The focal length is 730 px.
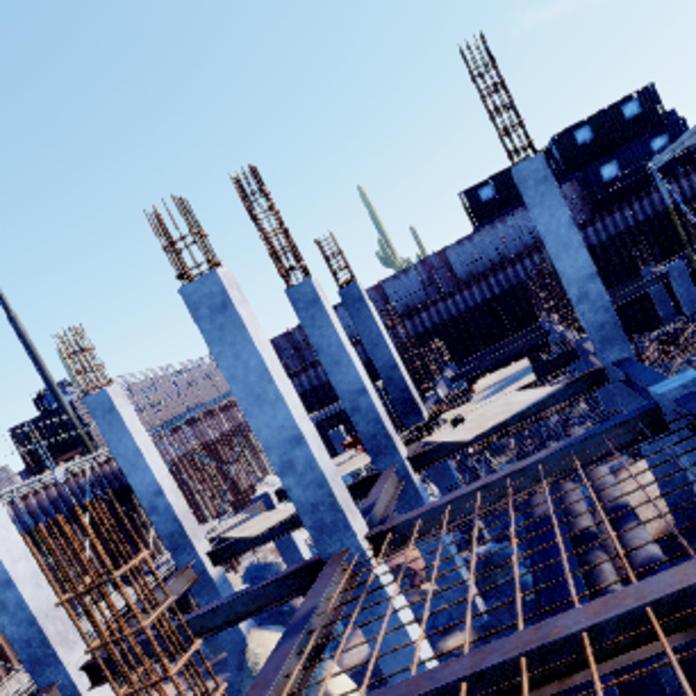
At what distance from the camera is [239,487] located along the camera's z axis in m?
33.1

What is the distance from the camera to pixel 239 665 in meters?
15.8

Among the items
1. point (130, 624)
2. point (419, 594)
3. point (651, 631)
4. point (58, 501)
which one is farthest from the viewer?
point (58, 501)

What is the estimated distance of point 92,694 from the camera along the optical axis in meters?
11.0

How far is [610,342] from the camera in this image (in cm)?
1374

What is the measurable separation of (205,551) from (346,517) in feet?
24.0

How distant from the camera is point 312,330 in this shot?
14.9 meters

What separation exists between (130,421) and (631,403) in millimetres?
10441

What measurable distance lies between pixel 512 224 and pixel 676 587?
123 feet

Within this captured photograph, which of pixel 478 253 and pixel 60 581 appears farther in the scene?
pixel 478 253

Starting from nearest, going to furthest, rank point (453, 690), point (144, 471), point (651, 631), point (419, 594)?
1. point (651, 631)
2. point (453, 690)
3. point (144, 471)
4. point (419, 594)

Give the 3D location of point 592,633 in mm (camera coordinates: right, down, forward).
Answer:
(1675, 1950, 4637)

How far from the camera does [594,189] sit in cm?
3925

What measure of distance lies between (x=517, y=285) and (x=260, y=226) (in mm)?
25088

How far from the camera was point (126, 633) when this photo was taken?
5053 mm

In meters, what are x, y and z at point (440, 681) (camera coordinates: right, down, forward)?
(0.65, 2.33, 4.79)

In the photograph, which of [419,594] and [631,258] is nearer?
[419,594]

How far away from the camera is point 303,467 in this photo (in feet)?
32.5

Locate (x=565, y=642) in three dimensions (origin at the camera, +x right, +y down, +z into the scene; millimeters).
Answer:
(1500, 2027, 4679)

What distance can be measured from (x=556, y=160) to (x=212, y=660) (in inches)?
1379

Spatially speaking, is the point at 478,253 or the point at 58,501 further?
the point at 478,253

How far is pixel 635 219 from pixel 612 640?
35.6 meters

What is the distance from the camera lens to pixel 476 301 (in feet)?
126
